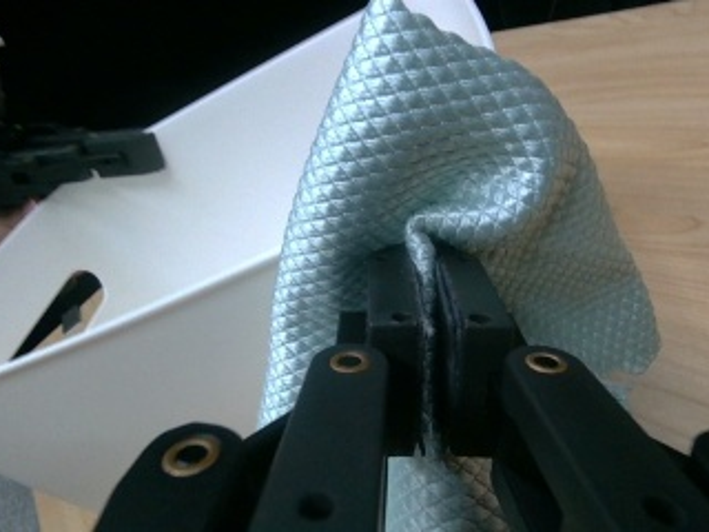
(1) Locate the cloth and estimate the distance from the camera (cm).
Solution: (457, 167), 9 centimetres
(2) Report the depth value at the bin near (158, 267).
Solution: 34 centimetres
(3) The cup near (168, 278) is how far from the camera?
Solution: I don't see any cup in this image.
